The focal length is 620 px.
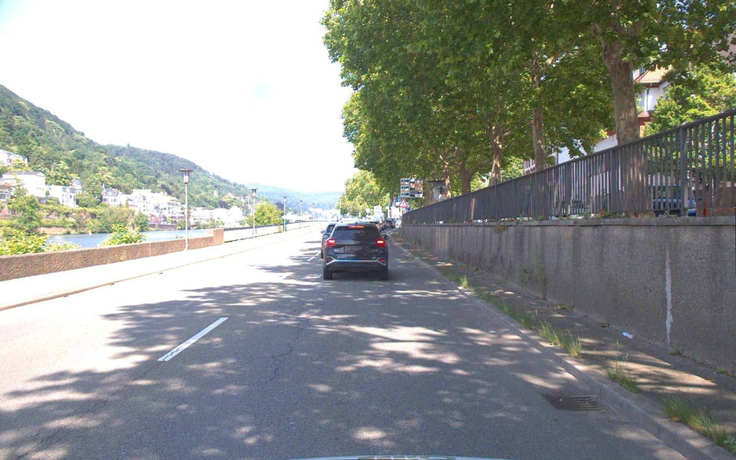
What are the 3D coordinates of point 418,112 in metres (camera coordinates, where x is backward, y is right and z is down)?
(-28.93, 2.05, -5.06)

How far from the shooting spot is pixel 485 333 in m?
8.90

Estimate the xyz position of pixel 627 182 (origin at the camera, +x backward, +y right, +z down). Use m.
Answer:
(-8.66, 3.55, -0.59)

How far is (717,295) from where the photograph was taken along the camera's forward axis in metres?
6.16

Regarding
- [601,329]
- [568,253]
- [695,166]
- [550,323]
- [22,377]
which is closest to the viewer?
[22,377]

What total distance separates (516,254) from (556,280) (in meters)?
2.93

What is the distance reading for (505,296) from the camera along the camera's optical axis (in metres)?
12.2

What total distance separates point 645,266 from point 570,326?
1.46m

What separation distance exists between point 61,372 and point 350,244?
1019 centimetres

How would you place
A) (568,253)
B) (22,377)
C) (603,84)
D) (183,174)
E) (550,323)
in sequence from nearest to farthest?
(22,377) < (550,323) < (568,253) < (603,84) < (183,174)

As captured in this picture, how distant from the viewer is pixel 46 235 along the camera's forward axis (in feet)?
67.8

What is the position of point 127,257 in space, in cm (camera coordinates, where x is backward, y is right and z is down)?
(-2543, -1013, 120)

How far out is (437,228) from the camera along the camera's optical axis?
1168 inches

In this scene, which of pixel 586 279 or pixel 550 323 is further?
pixel 586 279

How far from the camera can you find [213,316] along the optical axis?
10.2 meters

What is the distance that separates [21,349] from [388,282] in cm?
976

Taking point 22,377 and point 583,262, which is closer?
point 22,377

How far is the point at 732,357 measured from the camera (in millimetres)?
5890

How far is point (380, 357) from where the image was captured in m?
7.24

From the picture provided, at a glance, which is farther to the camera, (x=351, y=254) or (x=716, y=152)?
(x=351, y=254)

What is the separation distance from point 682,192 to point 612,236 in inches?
67.7

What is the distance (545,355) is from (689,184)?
2490mm

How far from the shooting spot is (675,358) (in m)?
6.52
